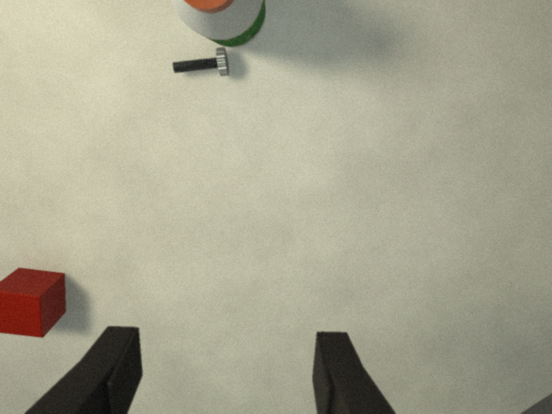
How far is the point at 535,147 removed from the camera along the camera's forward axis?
310mm

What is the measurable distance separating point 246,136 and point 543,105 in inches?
8.90

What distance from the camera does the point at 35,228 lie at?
331 millimetres

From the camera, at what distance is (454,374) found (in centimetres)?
37.8

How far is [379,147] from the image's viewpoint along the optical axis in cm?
30.9

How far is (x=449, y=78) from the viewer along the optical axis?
293mm

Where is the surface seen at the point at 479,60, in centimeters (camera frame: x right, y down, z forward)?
(14.9, -10.6, 29.0)

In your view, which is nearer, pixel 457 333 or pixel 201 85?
pixel 201 85

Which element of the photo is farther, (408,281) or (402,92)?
(408,281)

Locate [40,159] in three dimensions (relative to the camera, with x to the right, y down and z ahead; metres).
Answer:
(-0.185, -0.037, 0.312)

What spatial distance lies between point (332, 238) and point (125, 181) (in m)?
0.17

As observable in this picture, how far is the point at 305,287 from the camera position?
348 millimetres

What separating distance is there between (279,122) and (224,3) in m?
0.13

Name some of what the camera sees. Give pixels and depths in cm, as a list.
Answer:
- bolt (205, 64): 27.8 cm
- cube (31, 302): 30.8 cm

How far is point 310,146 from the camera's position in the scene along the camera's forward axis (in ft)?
1.01

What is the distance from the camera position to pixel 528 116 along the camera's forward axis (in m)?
0.30

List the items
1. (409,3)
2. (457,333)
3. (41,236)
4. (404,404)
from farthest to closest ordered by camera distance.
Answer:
(404,404) > (457,333) > (41,236) > (409,3)

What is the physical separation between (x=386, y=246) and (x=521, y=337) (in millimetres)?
160
